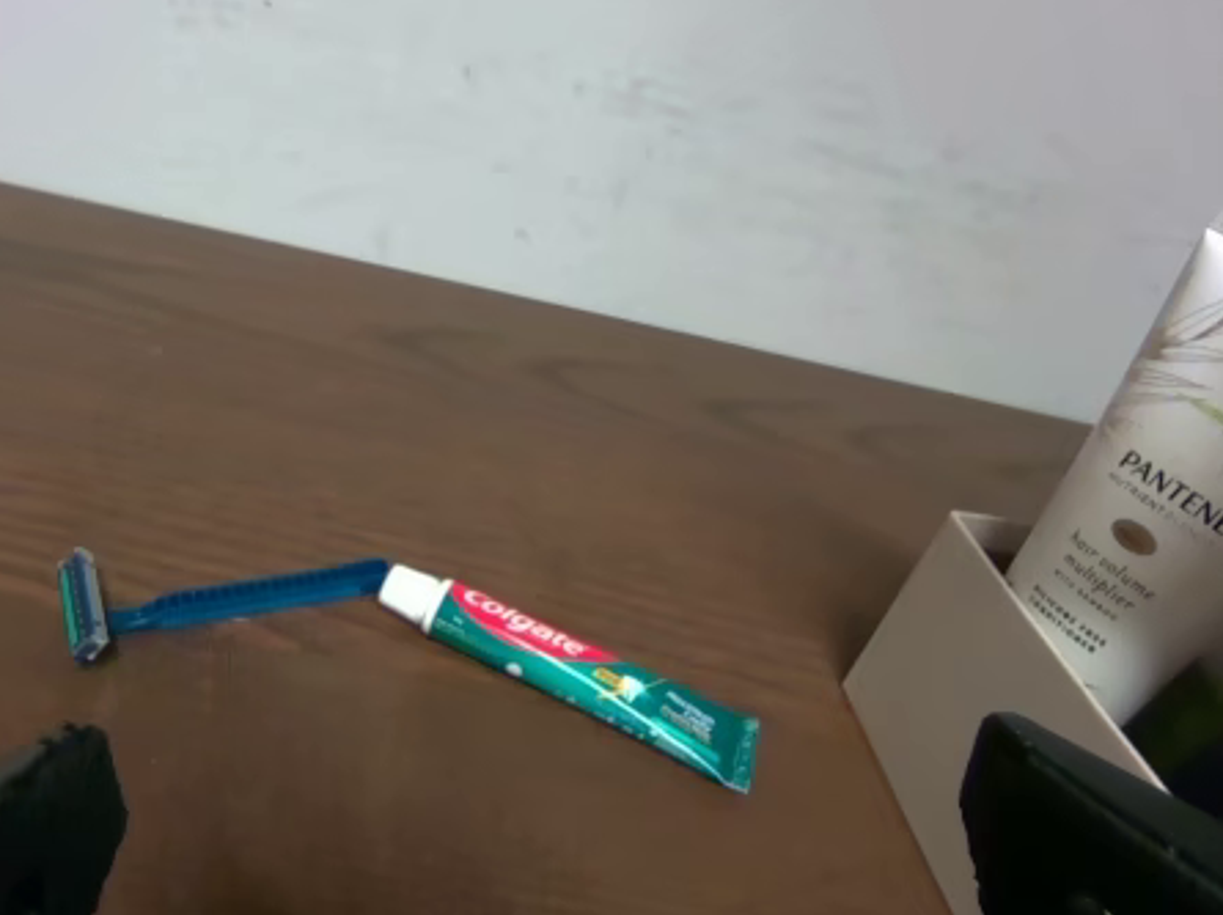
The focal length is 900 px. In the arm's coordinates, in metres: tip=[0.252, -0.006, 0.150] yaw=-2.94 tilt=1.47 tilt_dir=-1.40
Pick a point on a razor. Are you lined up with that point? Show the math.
Razor: pixel (229, 600)
Going straight down, the gripper lands: below the picture
Error right in the picture ≈ -0.067 m
Error up in the picture ≈ 0.178 m
Picture right, in the arm's axes = (cos(yaw), sin(yaw)) = (cos(-2.94), sin(-2.94)) = (-0.980, -0.200)
Picture up, in the arm's axes = (-sin(yaw), cos(yaw)) = (0.200, -0.980)
Move = error right × picture right + error up × picture up = -0.067 × (-0.980, -0.200) + 0.178 × (0.200, -0.980) = (0.101, -0.161) m
New position = tip + move = (0.252, -0.006) + (0.101, -0.161) = (0.353, -0.167) m
Distance to move = √(0.101² + (-0.161)²) = 0.190 m
Lined up (within 0.02 m)? 0.190 ≥ 0.02, so no
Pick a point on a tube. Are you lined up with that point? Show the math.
Tube: pixel (707, 735)
Going straight down, the gripper lands: below the picture
Error right in the picture ≈ 0.107 m
Error up in the picture ≈ 0.150 m
Picture right, in the arm's axes = (cos(yaw), sin(yaw)) = (cos(-2.94), sin(-2.94)) = (-0.980, -0.200)
Picture up, in the arm's axes = (-sin(yaw), cos(yaw)) = (0.200, -0.980)
Move = error right × picture right + error up × picture up = 0.107 × (-0.980, -0.200) + 0.150 × (0.200, -0.980) = (-0.075, -0.168) m
New position = tip + move = (0.252, -0.006) + (-0.075, -0.168) = (0.177, -0.174) m
Distance to move = √((-0.075)² + (-0.168)²) = 0.184 m
Lined up (within 0.02 m)? 0.184 ≥ 0.02, so no
